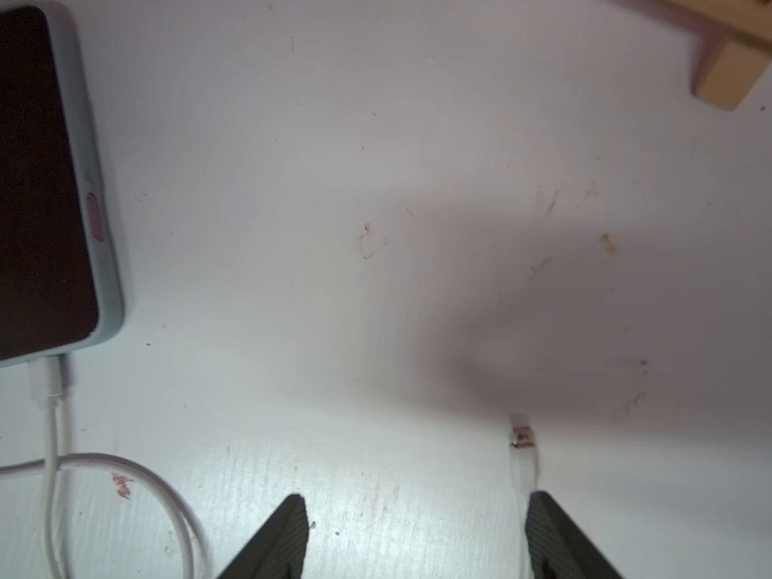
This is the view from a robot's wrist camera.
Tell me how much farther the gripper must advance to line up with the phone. Approximately 0.122 m
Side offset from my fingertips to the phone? 0.191 m to the left
